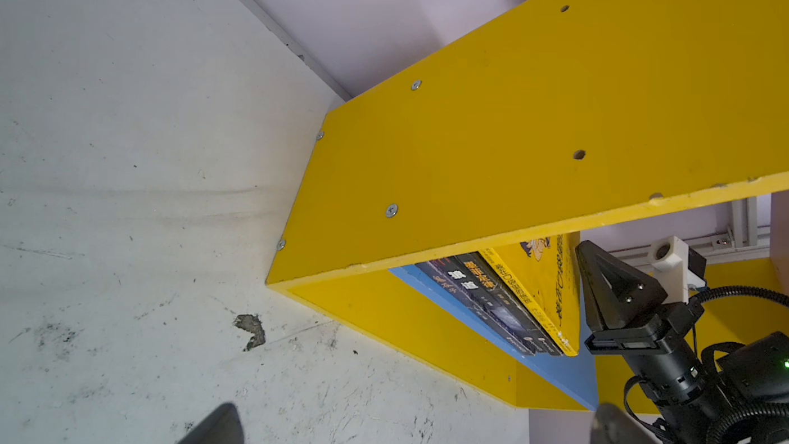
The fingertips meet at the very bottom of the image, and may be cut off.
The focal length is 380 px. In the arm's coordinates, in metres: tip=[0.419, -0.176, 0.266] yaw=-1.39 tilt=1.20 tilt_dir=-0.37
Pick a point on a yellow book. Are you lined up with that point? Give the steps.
Yellow book: pixel (534, 266)
Going straight down, the gripper lands at: (82, 420)
Error right in the image ≈ 0.212 m
Error up in the image ≈ 0.102 m
Image right, in the arm's axes = (cos(yaw), sin(yaw)) = (cos(-1.39), sin(-1.39)) = (0.180, -0.984)
Image up, in the arm's axes = (-sin(yaw), cos(yaw)) = (0.984, 0.180)
Move = error right × image right + error up × image up = 0.212 × (0.180, -0.984) + 0.102 × (0.984, 0.180) = (0.139, -0.190) m
Target = tip + move = (0.419, -0.176) + (0.139, -0.190) = (0.558, -0.366) m
Length of the move = √(0.139² + (-0.190)²) = 0.235 m
Lined up (within 0.02 m)? 0.235 ≥ 0.02, so no
